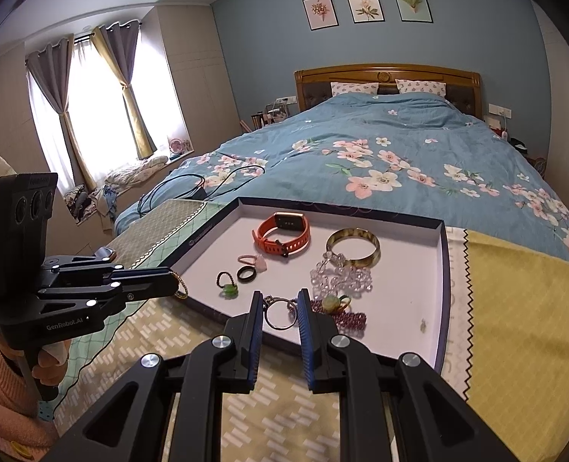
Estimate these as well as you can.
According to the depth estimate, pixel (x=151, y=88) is 193.9 cm from the camera.
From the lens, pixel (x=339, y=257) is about 23.0 cm away.
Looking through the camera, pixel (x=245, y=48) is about 209.2 cm away.
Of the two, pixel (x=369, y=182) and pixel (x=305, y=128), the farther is pixel (x=305, y=128).
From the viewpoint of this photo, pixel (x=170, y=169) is 214.1 cm away.
